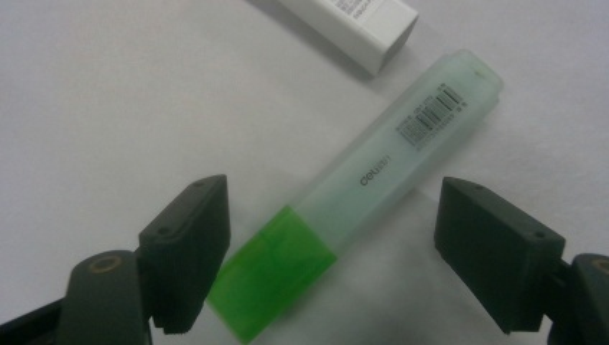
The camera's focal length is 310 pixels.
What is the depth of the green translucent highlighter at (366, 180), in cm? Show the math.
Real size: about 11.7 cm
Edges: (222, 318), (486, 66)
Size in pixels = sqrt((486 - 222)^2 + (318 - 66)^2) = 365 px
Distance = focal length * real size / size in pixels = 310 * 11.7 / 365 = 9.9 cm
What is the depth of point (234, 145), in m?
0.12
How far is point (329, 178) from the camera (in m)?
0.10
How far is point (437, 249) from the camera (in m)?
0.11
